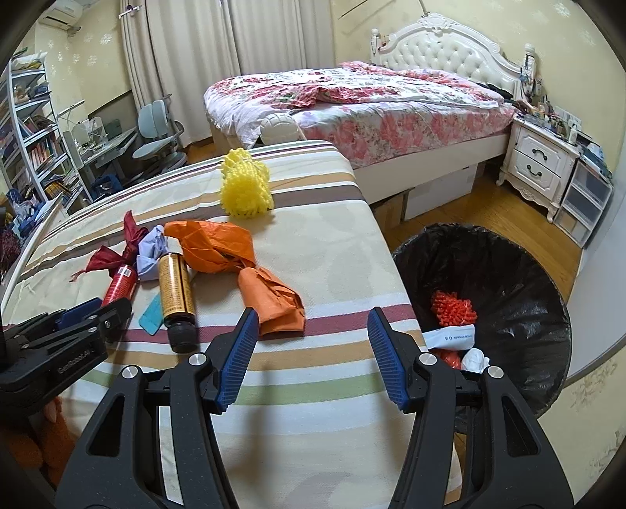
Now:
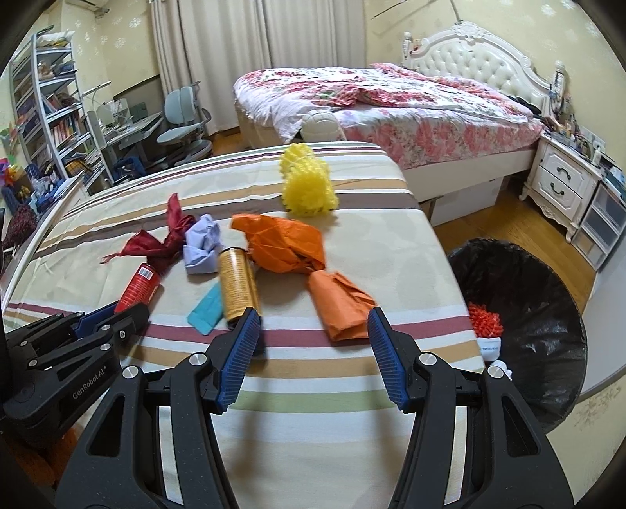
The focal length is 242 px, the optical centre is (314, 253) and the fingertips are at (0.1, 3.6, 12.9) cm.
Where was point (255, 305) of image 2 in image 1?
[185, 304]
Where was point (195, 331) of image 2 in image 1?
[144, 332]
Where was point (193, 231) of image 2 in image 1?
[144, 242]
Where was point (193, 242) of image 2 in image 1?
[144, 252]
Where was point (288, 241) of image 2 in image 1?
[214, 243]
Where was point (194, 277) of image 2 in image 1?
[145, 284]
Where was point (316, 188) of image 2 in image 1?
[249, 190]
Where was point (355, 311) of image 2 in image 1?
[275, 304]
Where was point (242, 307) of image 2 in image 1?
[173, 305]
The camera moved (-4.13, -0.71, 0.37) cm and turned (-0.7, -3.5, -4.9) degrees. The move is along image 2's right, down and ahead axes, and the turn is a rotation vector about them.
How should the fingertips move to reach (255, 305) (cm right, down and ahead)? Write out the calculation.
Match in image 1: (185, 304)
Lens distortion: too large to triangulate
Estimated depth: about 14.0 cm
Right of the camera: about -3.5 cm
Down from the camera: about 3.2 cm
From the fingertips = (right, down, depth) - fingertips = (-3.5, 3.2, 14.0) - (0.1, 3.6, 12.9) = (-3.6, -0.4, 1.1) cm
Between the fingers? maybe
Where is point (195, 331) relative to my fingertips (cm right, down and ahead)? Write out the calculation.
Match in image 1: (144, 332)
Lens distortion: too large to triangulate
Estimated depth: about 14.7 cm
Right of the camera: about -8.3 cm
Down from the camera: about 5.4 cm
From the fingertips = (right, down, depth) - fingertips = (-8.3, 5.4, 14.7) - (0.1, 3.6, 12.9) = (-8.4, 1.8, 1.8) cm
Between the fingers? no
